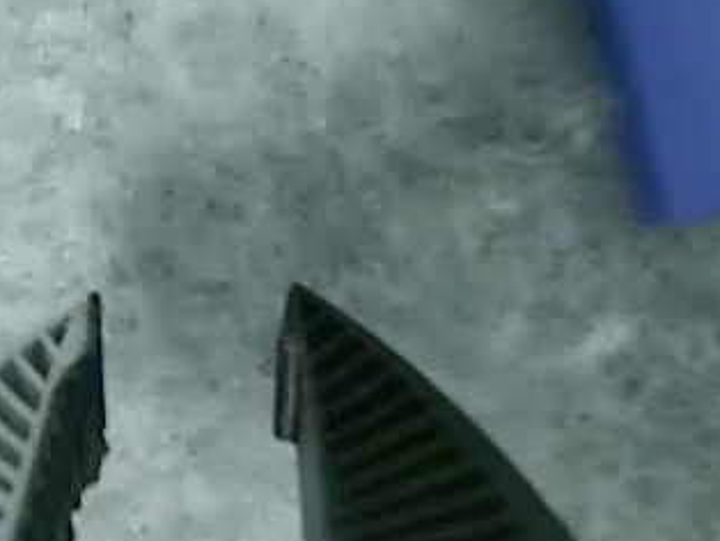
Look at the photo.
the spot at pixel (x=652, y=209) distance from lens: 4.7 inches.
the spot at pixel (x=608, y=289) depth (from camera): 5.0 inches.
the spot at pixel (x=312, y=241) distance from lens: 5.0 inches.
